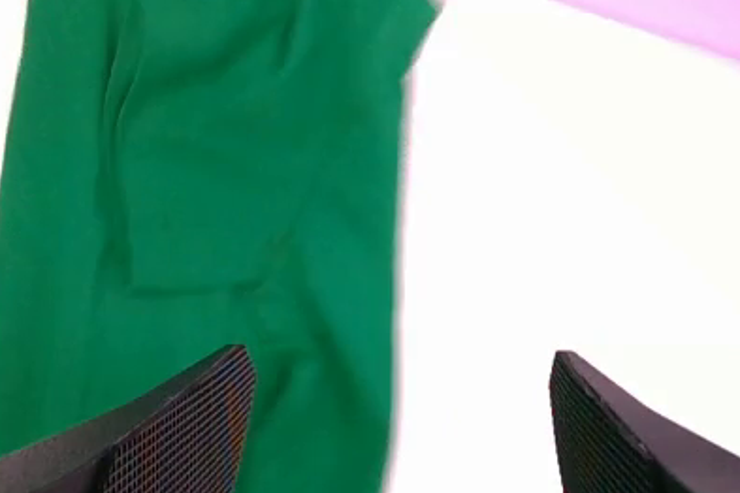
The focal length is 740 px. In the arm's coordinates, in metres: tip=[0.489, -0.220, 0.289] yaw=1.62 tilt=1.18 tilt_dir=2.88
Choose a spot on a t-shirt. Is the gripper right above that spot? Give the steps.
T-shirt: pixel (198, 198)
Where the gripper would land: (89, 388)
Offset right in the image ≈ 0.047 m
Offset up in the image ≈ 0.105 m
Image right, in the arm's axes = (cos(yaw), sin(yaw)) = (cos(1.62), sin(1.62)) = (-0.049, 0.999)
Image up, in the arm's axes = (-sin(yaw), cos(yaw)) = (-0.999, -0.049)
Move = offset right · image right + offset up · image up = 0.047 · (-0.049, 0.999) + 0.105 · (-0.999, -0.049) = (-0.107, 0.042) m
Target = tip + move = (0.489, -0.220) + (-0.107, 0.042) = (0.382, -0.178) m
Length of the move = √((-0.107)² + 0.042²) = 0.115 m
Lined up (within 0.02 m)? 0.115 ≥ 0.02, so no
